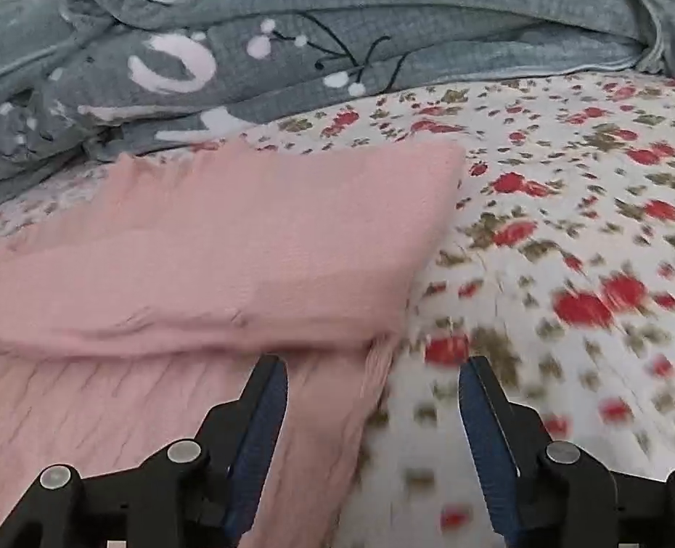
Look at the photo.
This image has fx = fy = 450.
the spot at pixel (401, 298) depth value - 17.4 centimetres
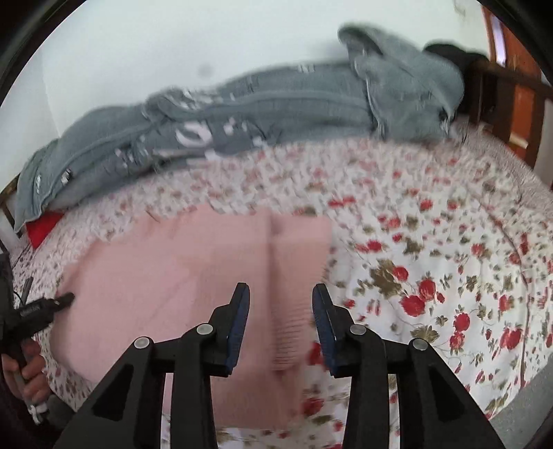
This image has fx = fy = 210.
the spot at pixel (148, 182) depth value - 52.8 centimetres
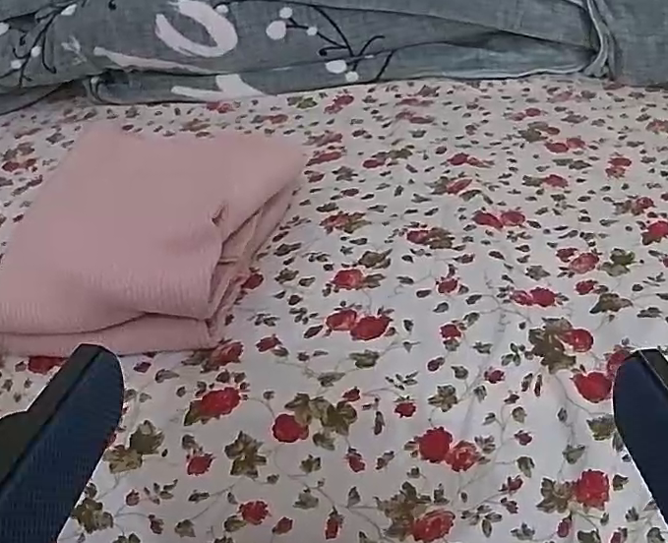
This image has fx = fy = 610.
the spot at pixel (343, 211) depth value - 47.9 centimetres
